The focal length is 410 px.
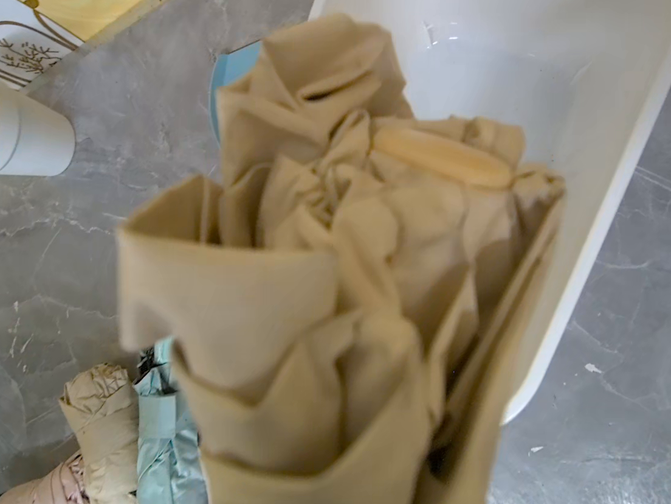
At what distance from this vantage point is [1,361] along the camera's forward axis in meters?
0.49

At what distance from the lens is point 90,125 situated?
45.2cm

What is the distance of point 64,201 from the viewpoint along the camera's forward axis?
1.514 ft

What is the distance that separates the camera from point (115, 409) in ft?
1.26

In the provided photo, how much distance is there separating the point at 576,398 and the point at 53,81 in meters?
0.61

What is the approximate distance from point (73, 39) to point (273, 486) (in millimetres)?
555

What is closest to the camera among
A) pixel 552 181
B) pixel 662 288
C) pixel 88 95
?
pixel 552 181

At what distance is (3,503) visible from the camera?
1.353ft

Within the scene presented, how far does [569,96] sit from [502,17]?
0.07 m

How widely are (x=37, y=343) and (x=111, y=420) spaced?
0.572 ft

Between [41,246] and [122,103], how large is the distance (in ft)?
0.61

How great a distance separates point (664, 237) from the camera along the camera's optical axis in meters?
0.28

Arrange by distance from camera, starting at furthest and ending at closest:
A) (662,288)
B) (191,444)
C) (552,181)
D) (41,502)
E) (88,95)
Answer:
1. (88,95)
2. (41,502)
3. (191,444)
4. (662,288)
5. (552,181)

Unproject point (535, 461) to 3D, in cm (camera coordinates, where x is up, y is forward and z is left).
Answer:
(-14.2, 30.7, -14.5)

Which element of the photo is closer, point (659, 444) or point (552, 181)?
point (552, 181)

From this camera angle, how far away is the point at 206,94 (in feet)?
1.33

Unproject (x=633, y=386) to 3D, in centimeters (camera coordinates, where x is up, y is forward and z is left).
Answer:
(-8.5, 28.9, -20.3)

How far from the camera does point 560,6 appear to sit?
26.4cm

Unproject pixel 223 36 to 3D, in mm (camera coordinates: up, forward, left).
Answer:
(201, 401, 112)

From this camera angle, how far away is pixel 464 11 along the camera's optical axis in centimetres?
30.4

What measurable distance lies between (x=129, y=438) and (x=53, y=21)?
410mm

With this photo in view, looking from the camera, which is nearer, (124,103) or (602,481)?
(602,481)

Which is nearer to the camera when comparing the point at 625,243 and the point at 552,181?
the point at 552,181
